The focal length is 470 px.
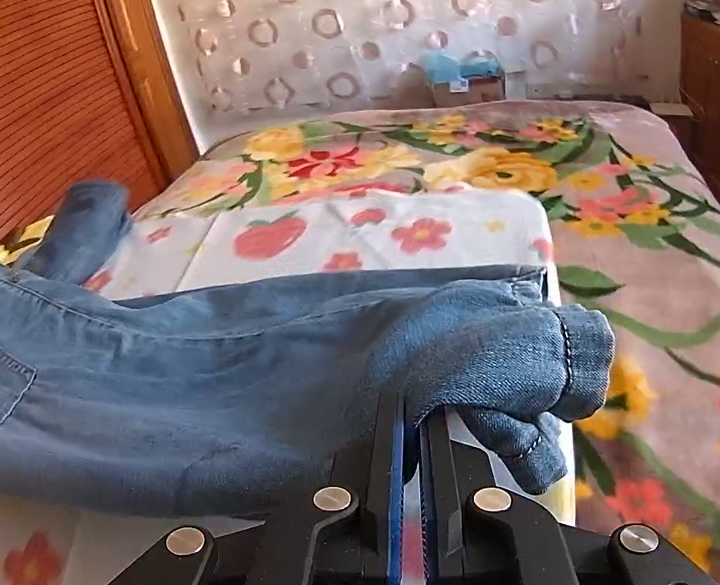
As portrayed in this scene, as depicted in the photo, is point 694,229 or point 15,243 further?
point 15,243

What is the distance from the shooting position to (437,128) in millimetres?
1289

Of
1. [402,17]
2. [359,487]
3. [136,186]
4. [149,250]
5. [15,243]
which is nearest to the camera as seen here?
[359,487]

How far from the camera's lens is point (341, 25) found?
6.165 feet

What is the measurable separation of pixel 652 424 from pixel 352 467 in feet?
1.708

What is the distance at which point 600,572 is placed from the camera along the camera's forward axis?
0.058 meters

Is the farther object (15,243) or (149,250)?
(15,243)

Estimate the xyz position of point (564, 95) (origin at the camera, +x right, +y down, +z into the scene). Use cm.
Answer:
(88.7, -87.6, 180.8)

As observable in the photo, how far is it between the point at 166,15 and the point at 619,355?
246.9 cm

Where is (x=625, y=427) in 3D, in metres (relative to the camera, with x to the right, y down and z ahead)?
(0.306, 0.160, 0.471)

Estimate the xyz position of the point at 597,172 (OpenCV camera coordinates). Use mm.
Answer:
(529, -270, 937)

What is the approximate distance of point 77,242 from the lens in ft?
1.623

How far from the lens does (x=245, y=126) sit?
2.316 meters

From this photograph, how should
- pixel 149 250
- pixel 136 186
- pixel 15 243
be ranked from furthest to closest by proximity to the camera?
pixel 136 186 → pixel 15 243 → pixel 149 250

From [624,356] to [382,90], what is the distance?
1829 millimetres

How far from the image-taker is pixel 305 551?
65 mm

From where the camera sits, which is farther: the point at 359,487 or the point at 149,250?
the point at 149,250

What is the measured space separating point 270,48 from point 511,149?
1.463 meters

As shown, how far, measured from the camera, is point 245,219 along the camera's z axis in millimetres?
497

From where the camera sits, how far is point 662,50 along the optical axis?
1551 millimetres

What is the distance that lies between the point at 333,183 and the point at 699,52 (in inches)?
63.17

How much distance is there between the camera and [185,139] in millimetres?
2355

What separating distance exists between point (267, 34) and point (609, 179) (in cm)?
175.6
